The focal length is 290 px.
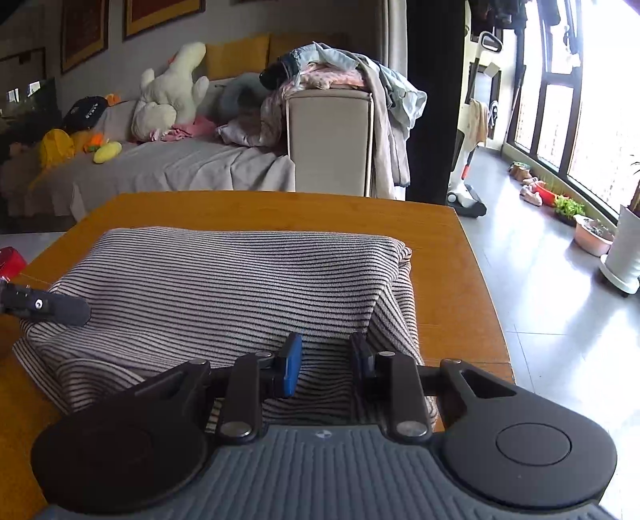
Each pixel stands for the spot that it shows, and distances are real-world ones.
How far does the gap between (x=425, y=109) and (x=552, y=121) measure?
2.346 metres

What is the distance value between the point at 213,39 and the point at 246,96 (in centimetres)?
60.3

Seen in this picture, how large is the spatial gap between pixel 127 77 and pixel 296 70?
1.674 m

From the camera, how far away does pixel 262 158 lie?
0.863 metres

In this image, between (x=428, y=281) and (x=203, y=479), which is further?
(x=428, y=281)

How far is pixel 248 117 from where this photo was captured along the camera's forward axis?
3.439ft

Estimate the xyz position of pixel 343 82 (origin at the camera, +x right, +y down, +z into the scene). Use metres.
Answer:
(0.060, -0.553, 0.747)

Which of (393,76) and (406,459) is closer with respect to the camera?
(406,459)

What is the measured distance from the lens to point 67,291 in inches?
6.45

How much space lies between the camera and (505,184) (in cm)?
223.2

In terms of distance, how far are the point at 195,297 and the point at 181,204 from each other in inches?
11.84

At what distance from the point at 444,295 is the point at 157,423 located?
0.235m

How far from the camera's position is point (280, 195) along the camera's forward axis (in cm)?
41.1

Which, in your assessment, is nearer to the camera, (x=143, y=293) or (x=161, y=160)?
(x=143, y=293)

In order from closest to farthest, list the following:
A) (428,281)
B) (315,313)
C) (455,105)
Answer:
(315,313) → (428,281) → (455,105)

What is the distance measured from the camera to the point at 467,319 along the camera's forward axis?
217mm

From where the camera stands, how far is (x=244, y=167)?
34.07 inches

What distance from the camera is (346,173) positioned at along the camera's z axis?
0.833 metres

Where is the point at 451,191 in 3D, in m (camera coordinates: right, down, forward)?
(0.745, -0.464, 1.589)

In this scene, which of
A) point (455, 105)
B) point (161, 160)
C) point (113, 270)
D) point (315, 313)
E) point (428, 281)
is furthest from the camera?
point (455, 105)

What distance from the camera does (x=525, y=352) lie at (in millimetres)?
809

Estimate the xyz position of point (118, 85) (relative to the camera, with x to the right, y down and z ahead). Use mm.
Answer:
(-1465, -1328, 1443)

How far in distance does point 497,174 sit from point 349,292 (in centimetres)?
302.9
